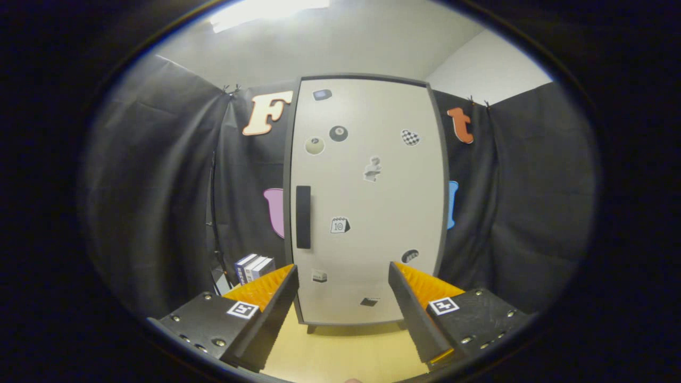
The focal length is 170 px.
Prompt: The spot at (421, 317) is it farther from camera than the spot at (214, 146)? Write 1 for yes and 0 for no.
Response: 0

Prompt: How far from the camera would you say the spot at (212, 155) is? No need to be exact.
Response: around 0.64 m

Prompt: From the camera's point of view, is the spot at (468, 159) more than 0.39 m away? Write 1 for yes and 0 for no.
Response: 1

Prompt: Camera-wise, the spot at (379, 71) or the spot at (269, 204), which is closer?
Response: the spot at (269, 204)

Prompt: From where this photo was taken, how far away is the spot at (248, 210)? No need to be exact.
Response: around 0.70 m

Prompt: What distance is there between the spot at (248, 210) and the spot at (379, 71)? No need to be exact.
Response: around 2.46 m

